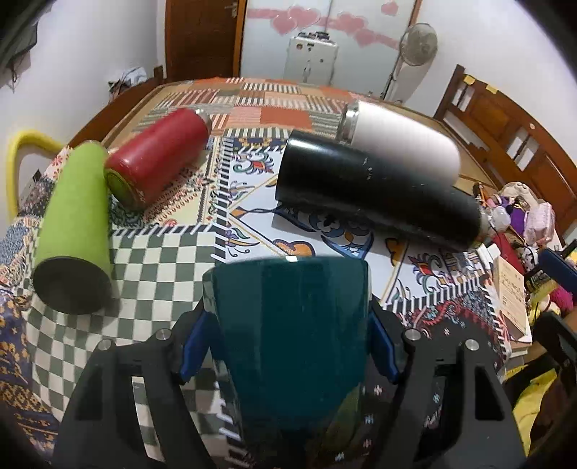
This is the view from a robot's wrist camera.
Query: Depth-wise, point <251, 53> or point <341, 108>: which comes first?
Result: Point <341, 108>.
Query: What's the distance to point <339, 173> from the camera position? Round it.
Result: 0.15 meters.
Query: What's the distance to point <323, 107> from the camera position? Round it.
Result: 0.84 meters.
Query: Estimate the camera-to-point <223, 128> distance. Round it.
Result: 0.62 meters.
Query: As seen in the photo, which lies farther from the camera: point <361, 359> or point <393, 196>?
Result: Point <393, 196>.
